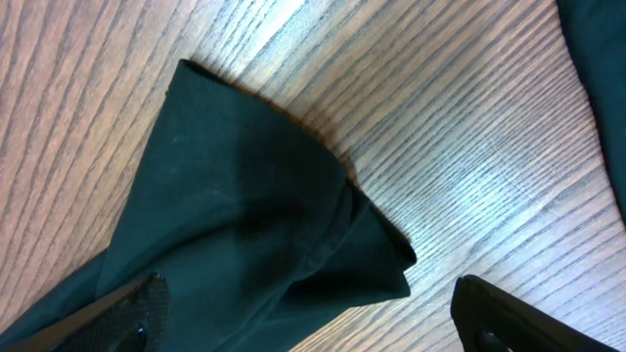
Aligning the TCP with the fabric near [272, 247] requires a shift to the left.
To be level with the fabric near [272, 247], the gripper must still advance 7.9 centimeters.
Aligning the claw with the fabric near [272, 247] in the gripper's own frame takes 2.2 centimeters left and 4.4 centimeters down.
